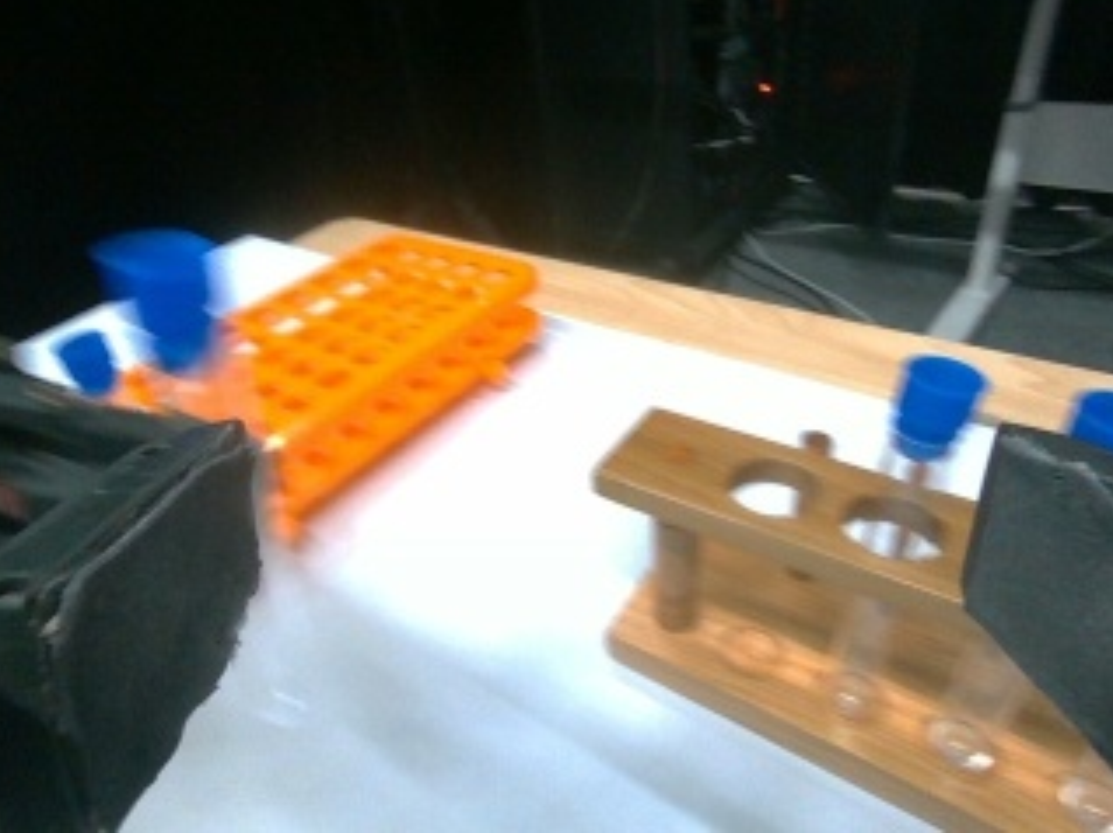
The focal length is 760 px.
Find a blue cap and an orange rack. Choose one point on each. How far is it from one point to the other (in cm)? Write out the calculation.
Blue cap: at (943, 386), depth ~ 15.8 cm
Orange rack: at (379, 337), depth ~ 36.6 cm
Gap across the image ~ 16.1 cm
Depth gap = 36.6 - 15.8 = 20.8 cm
Distance = sqrt(gap across the image**2 + depth gap**2) = sqrt(16.1**2 + 20.8**2) = 26.3 cm
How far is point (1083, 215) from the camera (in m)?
1.785
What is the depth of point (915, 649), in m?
0.231
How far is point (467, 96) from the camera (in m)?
1.521
